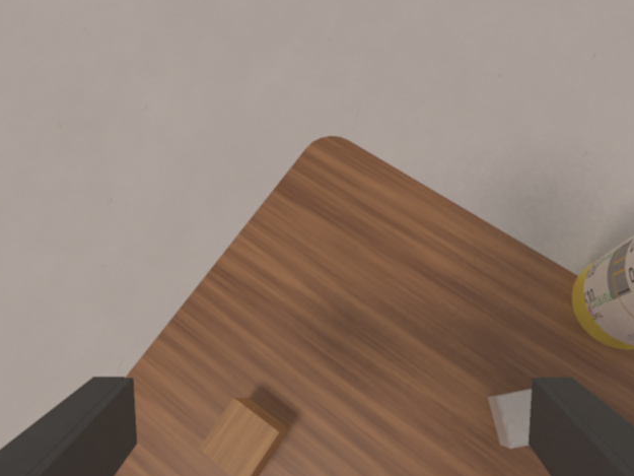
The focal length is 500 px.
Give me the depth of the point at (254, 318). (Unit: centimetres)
Approx. 24.8 centimetres.
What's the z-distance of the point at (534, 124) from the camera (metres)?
Approx. 0.262 metres.
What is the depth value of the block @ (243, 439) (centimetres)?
Approx. 20.8 centimetres.
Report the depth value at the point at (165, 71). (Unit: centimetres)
Approx. 30.3 centimetres.
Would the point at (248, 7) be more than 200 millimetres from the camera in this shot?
Yes.
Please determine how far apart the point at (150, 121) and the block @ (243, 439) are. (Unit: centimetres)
Approx. 18.6 centimetres.
